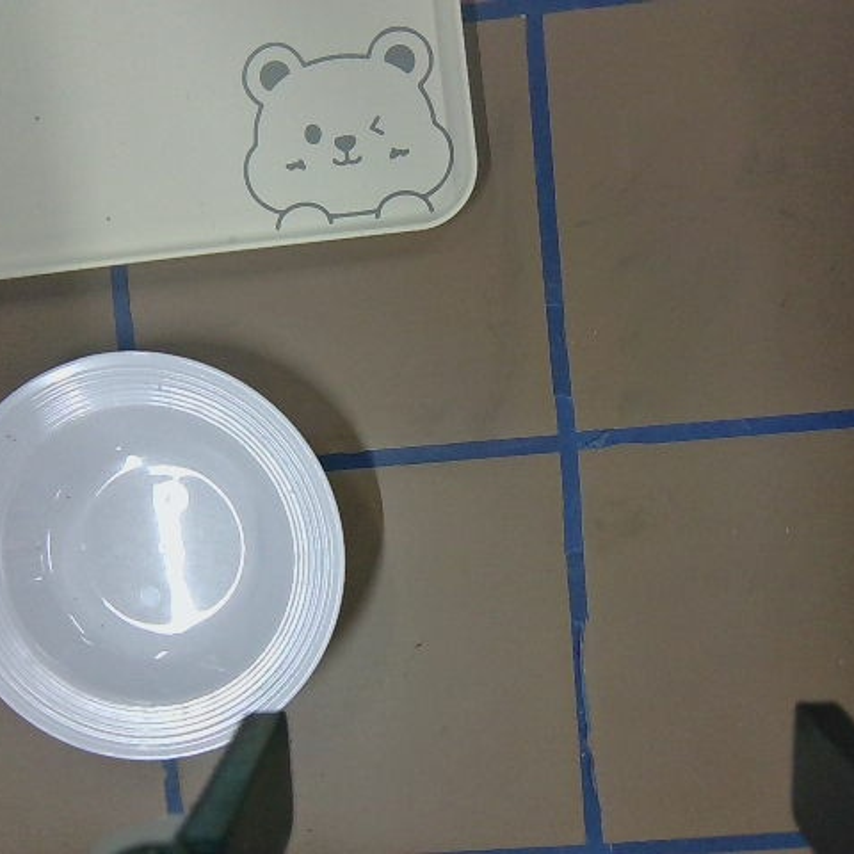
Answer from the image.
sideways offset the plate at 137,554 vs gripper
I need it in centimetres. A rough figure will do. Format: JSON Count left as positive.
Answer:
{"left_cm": 21}
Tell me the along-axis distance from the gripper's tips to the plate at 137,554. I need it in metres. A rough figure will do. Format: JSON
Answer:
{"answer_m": 0.31}
